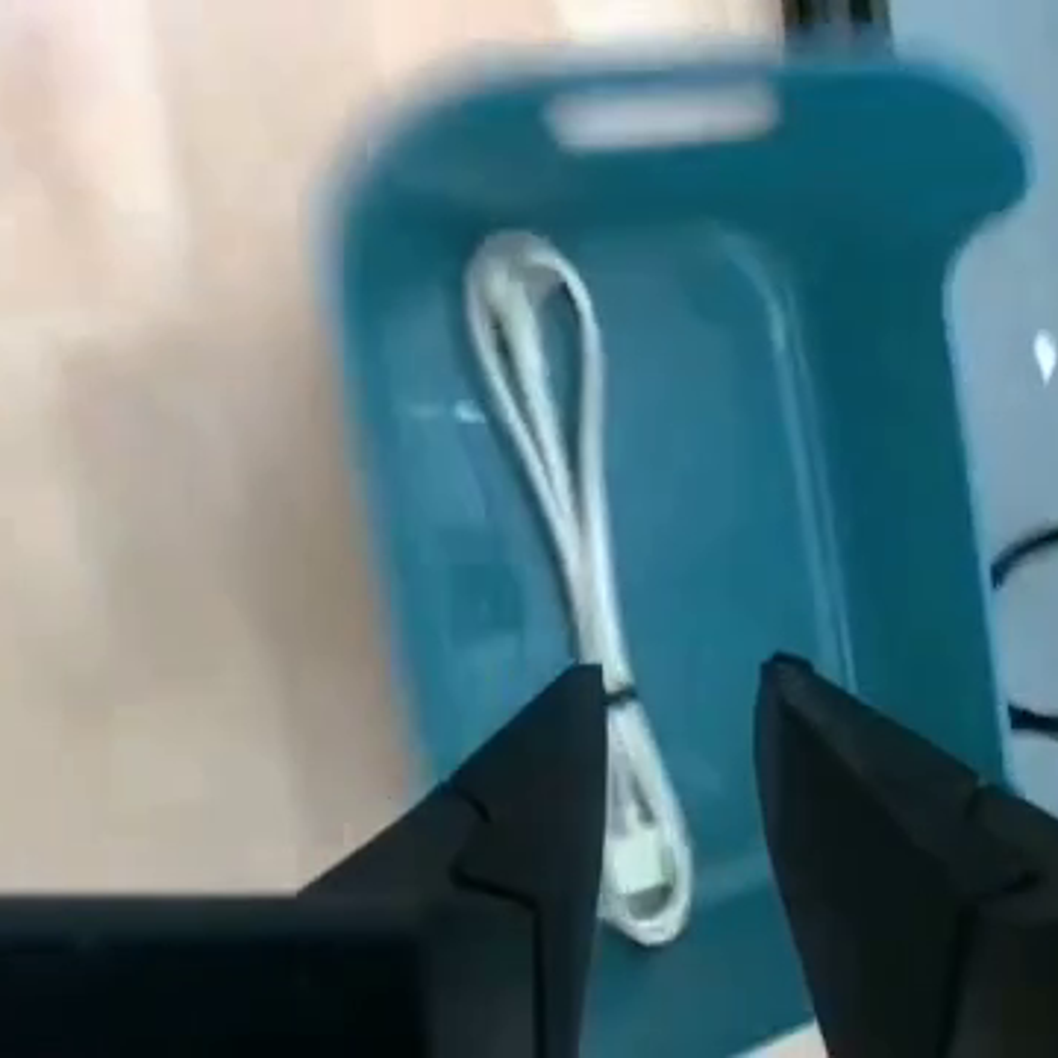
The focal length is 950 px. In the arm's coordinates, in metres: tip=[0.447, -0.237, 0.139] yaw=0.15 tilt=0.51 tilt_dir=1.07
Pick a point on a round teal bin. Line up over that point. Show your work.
Round teal bin: at (765, 233)
Going straight down, the gripper lands at: (464, 632)
Error right in the image ≈ 0.073 m
Error up in the image ≈ 0.099 m
Image right, in the arm's axes = (cos(yaw), sin(yaw)) = (cos(0.15), sin(0.15)) = (0.989, 0.149)
Image up, in the arm's axes = (-sin(yaw), cos(yaw)) = (-0.149, 0.989)
Move = error right × image right + error up × image up = 0.073 × (0.989, 0.149) + 0.099 × (-0.149, 0.989) = (0.057, 0.109) m
Goal = tip + move = (0.447, -0.237) + (0.057, 0.109) = (0.504, -0.128) m
Distance to move = √(0.057² + 0.109²) = 0.123 m
Lined up already (within 0.02 m)? 0.123 ≥ 0.02, so no
